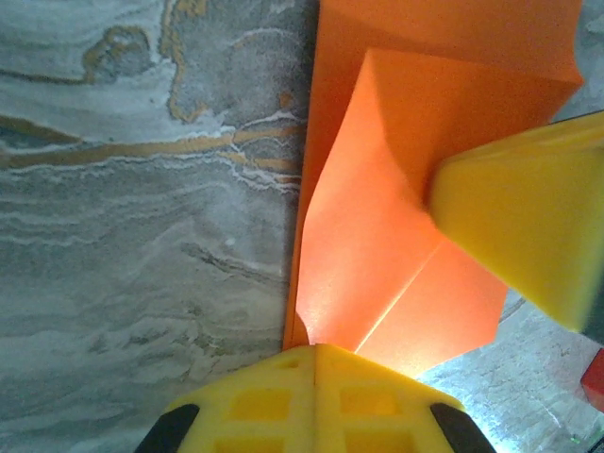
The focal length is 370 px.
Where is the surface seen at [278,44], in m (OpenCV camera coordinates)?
(-0.005, -0.032, 0.065)

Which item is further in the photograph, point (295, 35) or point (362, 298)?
point (362, 298)

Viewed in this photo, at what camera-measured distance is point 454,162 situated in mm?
85

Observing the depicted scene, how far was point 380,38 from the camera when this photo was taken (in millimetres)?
73

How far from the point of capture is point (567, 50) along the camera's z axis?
10.9 cm

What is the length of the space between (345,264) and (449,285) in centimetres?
4.5

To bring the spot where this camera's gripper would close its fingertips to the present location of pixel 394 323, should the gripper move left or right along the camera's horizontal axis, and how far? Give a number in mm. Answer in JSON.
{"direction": "right", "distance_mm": 24}

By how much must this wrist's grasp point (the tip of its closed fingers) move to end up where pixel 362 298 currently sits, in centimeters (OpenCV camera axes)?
(1.3, -1.7, 0.2)

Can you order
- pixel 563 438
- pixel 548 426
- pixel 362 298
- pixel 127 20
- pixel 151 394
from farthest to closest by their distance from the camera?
pixel 563 438
pixel 548 426
pixel 362 298
pixel 151 394
pixel 127 20

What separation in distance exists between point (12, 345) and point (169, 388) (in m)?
0.028

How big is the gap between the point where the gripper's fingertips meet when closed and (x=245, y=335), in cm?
2.3

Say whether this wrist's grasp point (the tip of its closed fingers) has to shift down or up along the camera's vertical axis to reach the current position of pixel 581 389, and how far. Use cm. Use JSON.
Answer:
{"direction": "down", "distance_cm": 7.7}

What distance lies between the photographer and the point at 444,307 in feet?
0.385

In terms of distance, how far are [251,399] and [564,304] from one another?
0.061 metres

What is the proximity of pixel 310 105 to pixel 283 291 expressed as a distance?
0.040 metres

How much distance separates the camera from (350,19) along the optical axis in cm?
6.8

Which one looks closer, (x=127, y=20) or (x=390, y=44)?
(x=127, y=20)

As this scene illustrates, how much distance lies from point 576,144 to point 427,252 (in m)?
0.044

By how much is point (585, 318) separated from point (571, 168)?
0.089 feet

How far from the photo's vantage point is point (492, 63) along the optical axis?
93 millimetres

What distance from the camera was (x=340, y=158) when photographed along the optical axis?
0.077 m

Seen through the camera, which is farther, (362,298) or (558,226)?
(362,298)

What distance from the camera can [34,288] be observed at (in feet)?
0.182

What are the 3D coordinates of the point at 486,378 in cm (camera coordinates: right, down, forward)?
(7.7, 6.5, 15.8)

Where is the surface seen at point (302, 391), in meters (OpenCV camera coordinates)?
(-0.001, 0.030, 0.067)

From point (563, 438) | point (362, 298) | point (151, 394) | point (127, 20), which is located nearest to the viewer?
point (127, 20)

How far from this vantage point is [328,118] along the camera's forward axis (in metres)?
0.072
